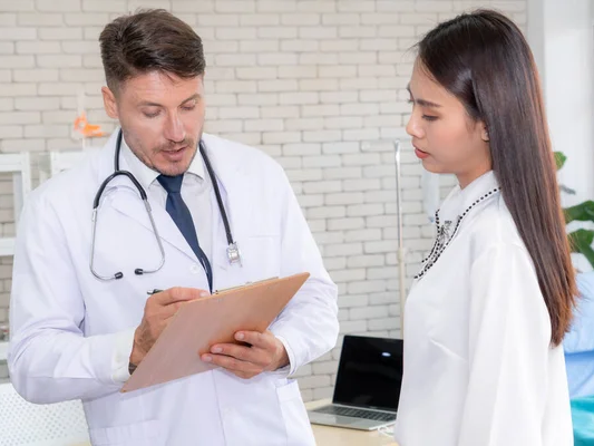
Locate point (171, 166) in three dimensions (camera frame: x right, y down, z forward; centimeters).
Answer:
(-29, -13, 216)

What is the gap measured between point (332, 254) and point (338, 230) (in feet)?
0.53

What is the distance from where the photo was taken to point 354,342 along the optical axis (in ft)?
12.4

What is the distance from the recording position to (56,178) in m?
2.19

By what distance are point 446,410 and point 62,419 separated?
7.12 feet

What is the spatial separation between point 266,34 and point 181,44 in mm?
3714

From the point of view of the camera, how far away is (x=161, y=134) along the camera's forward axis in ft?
6.98

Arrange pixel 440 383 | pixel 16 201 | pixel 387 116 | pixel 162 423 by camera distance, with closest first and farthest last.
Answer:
pixel 440 383 → pixel 162 423 → pixel 16 201 → pixel 387 116

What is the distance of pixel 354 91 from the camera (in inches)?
235

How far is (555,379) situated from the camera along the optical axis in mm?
1687

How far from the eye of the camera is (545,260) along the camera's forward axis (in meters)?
1.61

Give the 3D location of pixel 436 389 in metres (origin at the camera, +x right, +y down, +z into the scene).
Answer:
(0.24, 0.29, 1.64)

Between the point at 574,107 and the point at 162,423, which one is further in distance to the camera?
the point at 574,107

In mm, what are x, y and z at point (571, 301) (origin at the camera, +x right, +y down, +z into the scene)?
(495, 142, 1687)

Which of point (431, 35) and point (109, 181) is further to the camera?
point (109, 181)

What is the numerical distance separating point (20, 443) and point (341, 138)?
3186 mm

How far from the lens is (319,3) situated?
19.2 ft

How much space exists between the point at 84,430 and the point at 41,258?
157 cm

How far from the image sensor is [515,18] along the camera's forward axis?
20.6 ft

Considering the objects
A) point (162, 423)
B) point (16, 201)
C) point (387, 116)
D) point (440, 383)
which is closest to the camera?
point (440, 383)

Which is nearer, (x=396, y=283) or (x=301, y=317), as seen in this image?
(x=301, y=317)

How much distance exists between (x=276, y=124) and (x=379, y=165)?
0.75 metres

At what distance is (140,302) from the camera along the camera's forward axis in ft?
6.92
